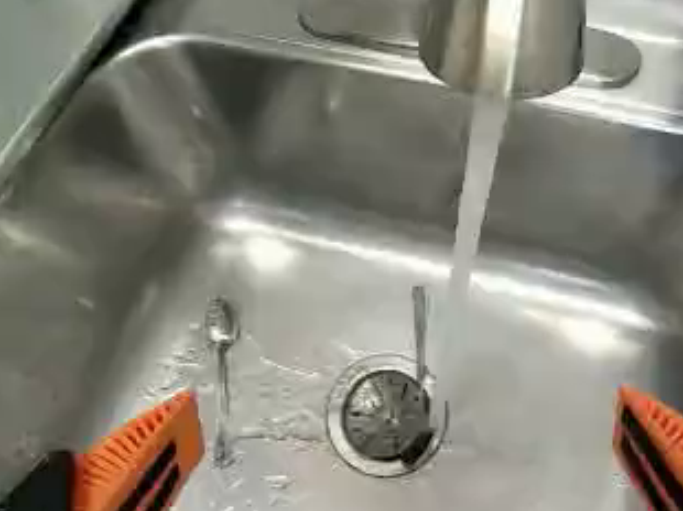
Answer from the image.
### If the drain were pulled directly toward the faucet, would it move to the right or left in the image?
right

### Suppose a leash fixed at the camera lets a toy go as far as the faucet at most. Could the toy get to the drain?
no

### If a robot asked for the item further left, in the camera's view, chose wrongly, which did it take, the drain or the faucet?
the faucet

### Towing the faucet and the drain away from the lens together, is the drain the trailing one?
no

